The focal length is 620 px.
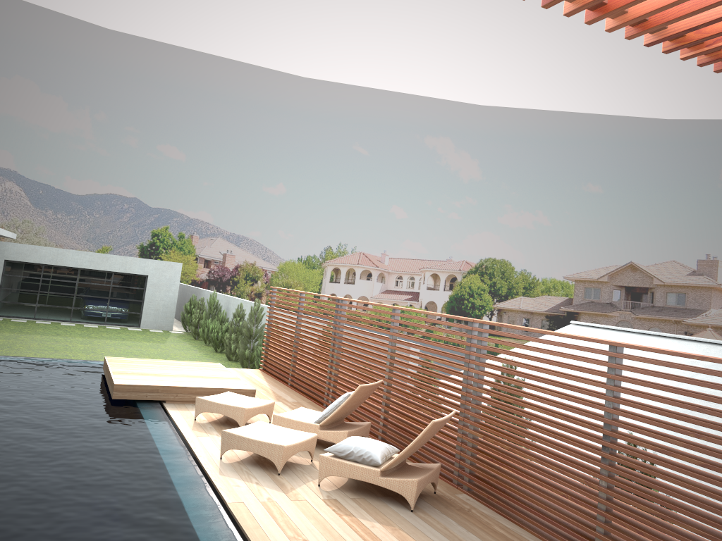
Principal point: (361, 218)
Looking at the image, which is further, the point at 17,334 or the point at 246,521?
the point at 17,334

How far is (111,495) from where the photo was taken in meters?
5.14

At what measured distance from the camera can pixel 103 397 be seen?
8.71m

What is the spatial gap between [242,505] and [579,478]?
2775mm

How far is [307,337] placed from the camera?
1093cm

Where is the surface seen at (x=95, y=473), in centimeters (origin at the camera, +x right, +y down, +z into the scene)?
(-240, 231, 563)

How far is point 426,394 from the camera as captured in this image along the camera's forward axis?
7187 millimetres

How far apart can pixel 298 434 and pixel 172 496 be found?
5.65ft

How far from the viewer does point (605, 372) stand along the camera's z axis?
497cm

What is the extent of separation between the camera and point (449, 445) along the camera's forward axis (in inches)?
263

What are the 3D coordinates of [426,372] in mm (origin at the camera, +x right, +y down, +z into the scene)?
(766, 1799, 7237)

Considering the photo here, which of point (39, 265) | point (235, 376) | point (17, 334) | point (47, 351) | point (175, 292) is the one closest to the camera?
point (235, 376)

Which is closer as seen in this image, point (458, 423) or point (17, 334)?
point (458, 423)

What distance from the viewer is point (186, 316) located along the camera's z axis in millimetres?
24529

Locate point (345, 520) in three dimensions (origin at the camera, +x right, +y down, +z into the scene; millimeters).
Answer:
(-126, 2518, 5190)

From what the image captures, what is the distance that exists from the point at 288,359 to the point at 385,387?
393 centimetres

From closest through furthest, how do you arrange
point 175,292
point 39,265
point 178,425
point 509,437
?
point 509,437, point 178,425, point 39,265, point 175,292

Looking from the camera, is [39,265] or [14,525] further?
[39,265]

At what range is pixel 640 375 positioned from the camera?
1260 centimetres

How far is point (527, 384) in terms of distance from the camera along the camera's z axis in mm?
5760

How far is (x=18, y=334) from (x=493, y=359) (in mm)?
17222

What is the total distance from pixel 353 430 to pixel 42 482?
10.8 ft

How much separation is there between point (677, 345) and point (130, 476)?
12.1 meters
